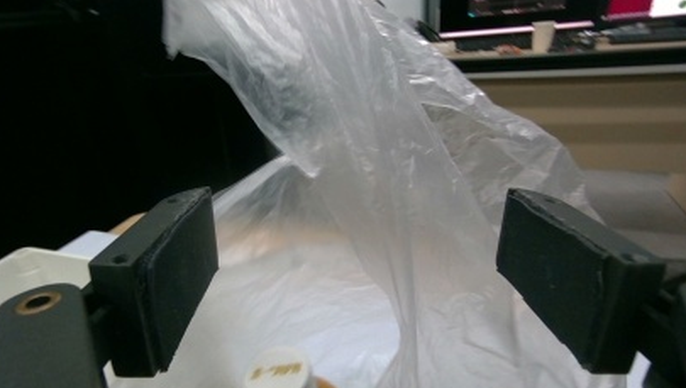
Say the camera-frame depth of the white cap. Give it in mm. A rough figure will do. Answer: Approx. 152 mm
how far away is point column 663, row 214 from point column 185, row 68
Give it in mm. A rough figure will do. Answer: Approx. 2096 mm
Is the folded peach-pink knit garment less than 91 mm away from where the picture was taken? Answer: Folded peach-pink knit garment not visible
